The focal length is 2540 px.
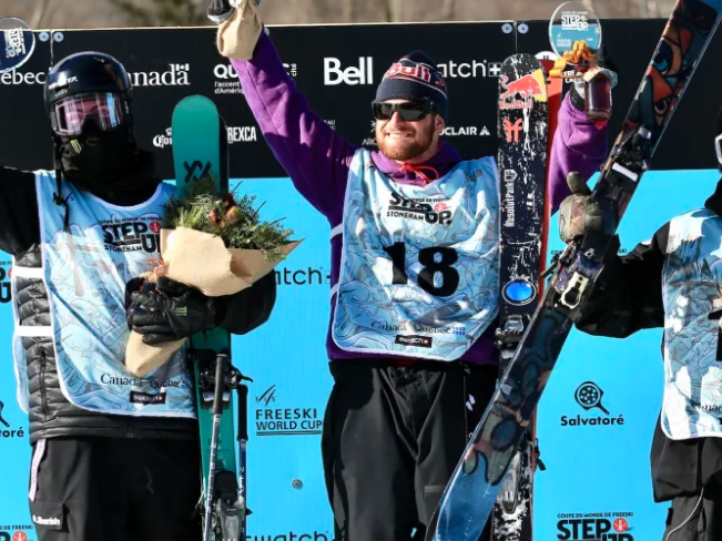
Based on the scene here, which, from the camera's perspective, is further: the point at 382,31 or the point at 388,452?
the point at 382,31

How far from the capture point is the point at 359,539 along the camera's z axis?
768 cm

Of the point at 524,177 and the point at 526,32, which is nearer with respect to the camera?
the point at 524,177

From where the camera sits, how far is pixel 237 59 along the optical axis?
8.38 meters

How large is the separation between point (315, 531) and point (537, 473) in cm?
95

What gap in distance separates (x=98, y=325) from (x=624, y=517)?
3409 millimetres

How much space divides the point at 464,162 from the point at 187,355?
3.72 ft

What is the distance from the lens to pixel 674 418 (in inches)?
284

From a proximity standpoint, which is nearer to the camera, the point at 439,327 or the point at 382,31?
the point at 439,327

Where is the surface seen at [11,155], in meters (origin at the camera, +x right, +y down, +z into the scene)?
(-1.45, -0.48, 10.59)

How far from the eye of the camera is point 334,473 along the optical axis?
311 inches

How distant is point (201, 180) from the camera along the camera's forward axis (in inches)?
324

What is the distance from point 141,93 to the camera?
10630 mm

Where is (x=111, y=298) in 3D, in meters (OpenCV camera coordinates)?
(-0.77, 0.09, 7.82)

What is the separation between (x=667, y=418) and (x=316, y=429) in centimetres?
346

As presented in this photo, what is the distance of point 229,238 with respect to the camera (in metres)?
7.82

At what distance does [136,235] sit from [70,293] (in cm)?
31

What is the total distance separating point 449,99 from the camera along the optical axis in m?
10.6

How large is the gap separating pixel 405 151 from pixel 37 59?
286 centimetres

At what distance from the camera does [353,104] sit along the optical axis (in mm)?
10614

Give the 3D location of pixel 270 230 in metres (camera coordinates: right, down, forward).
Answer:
(-0.29, -0.13, 7.99)
